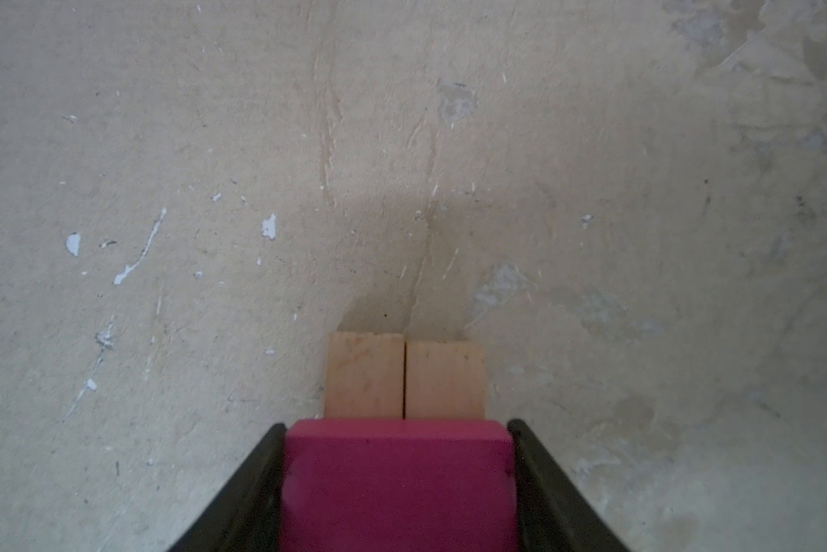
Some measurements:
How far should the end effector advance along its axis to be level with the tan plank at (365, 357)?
Estimated 1.9 cm.

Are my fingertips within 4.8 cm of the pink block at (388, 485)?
yes

